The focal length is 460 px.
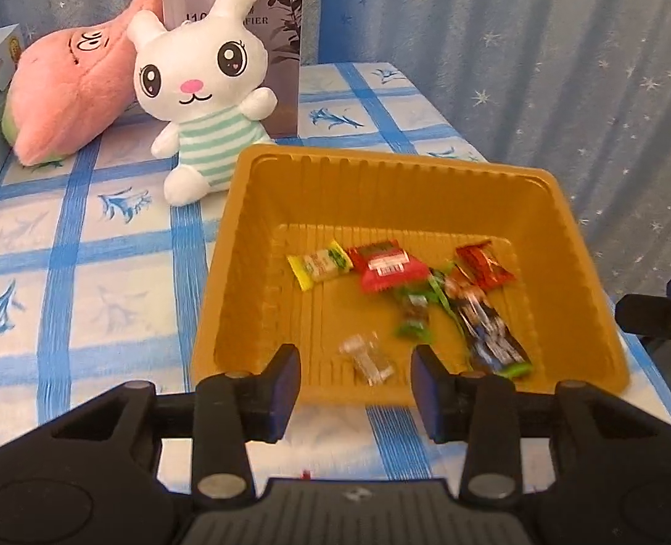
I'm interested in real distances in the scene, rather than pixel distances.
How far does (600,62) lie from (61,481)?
34.93 inches

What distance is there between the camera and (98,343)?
313mm

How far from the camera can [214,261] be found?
11.34 inches

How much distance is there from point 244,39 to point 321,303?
228 millimetres

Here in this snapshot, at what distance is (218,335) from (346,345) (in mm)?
101

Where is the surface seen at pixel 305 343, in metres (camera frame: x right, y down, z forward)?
(-0.022, 0.051, 0.329)

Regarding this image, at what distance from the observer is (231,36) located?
34.1cm

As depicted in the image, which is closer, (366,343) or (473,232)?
(366,343)

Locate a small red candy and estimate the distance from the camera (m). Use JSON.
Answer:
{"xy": [483, 264], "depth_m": 0.366}

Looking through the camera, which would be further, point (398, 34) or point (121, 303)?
point (398, 34)

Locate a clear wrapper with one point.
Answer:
(368,359)

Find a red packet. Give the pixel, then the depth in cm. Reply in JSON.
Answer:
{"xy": [386, 264], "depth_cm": 33.1}

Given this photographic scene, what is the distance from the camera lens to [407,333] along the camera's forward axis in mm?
334

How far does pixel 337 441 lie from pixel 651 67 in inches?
33.39

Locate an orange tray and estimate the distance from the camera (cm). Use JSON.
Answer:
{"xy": [246, 198], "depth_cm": 33.4}

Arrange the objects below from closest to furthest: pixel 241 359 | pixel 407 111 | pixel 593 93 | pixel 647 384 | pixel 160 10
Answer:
1. pixel 241 359
2. pixel 647 384
3. pixel 160 10
4. pixel 407 111
5. pixel 593 93

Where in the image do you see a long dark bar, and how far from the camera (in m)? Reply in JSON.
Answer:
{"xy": [483, 328], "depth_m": 0.324}

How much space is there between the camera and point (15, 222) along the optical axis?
0.381 m

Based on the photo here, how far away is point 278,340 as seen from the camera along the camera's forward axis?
1.080 ft

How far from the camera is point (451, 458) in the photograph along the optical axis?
0.927 ft

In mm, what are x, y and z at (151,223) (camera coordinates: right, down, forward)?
(-168, -43, 394)

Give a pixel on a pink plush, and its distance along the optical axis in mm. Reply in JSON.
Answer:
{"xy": [68, 93], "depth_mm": 378}

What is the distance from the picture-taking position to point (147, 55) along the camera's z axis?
34.5 cm
